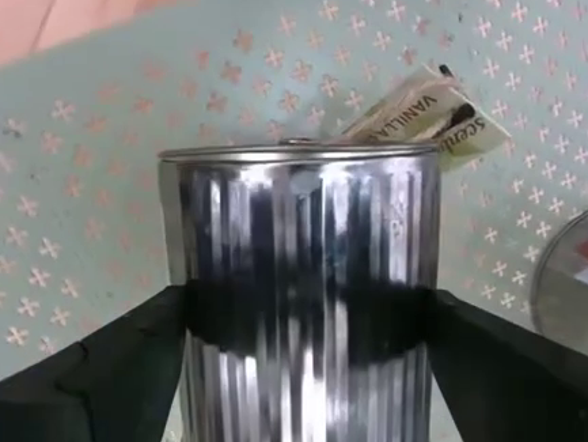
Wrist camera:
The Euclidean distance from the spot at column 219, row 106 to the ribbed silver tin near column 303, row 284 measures 7 cm.
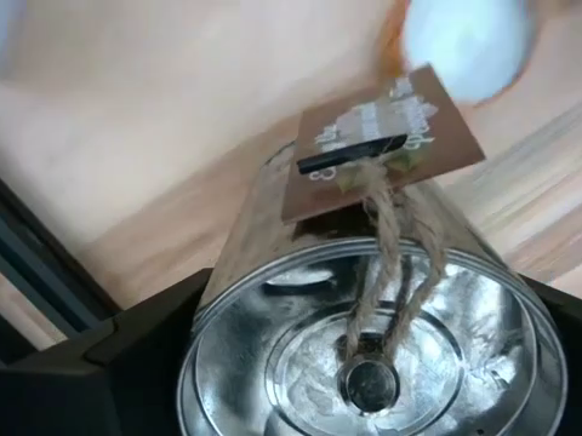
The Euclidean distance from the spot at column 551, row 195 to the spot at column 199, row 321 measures 23 cm.
